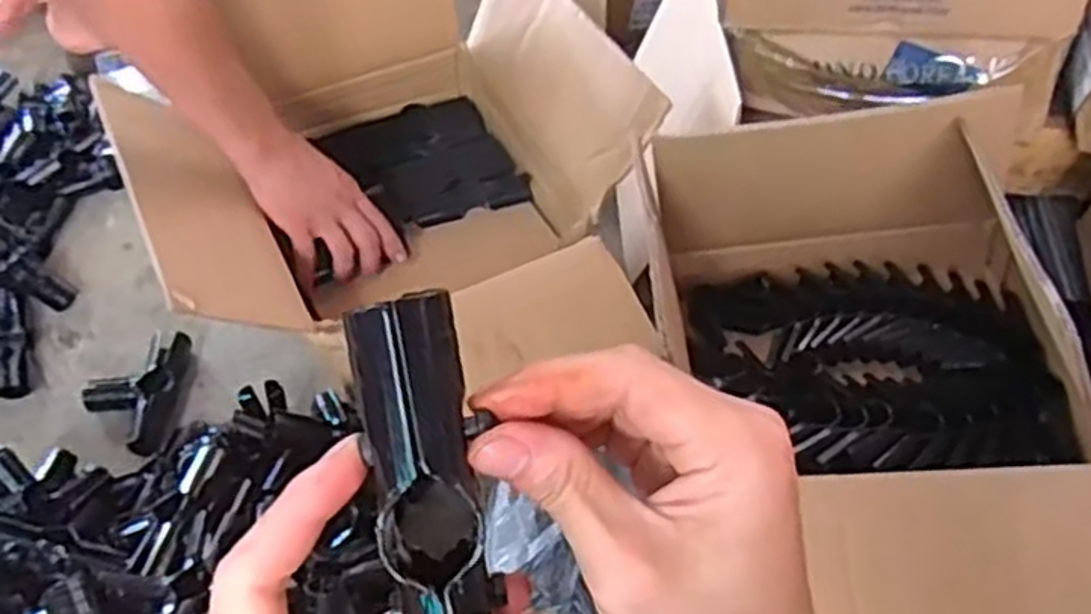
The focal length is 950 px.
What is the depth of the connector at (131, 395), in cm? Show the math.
Edges: (83, 406), (192, 343)
Physical size ≈ 12.5 cm
Apparent size = √((192 − 83)² + (406 − 343)²) = 126 px
Depth = focal length × physical size ÷ apparent size = 950 × 12.5 ÷ 126 = 94.2 cm
